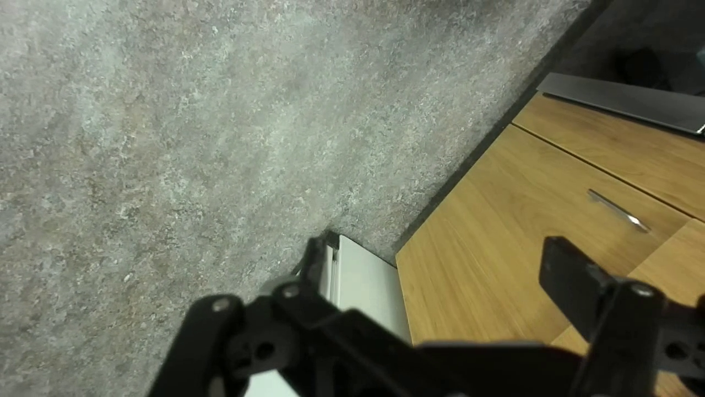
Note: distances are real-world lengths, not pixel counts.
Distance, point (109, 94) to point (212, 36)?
roughly 32.9 centimeters

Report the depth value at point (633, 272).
46.4 centimeters from the camera.

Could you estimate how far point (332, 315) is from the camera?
9.9 centimeters, roughly.

